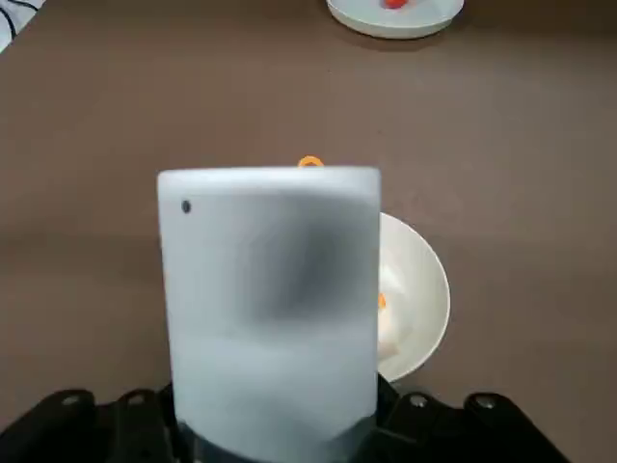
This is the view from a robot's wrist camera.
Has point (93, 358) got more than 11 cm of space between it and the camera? Yes.
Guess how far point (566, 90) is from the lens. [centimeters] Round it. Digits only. 42
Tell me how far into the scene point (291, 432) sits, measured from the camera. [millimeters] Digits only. 92
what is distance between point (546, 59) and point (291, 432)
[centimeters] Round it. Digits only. 53
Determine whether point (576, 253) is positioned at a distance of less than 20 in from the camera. Yes.
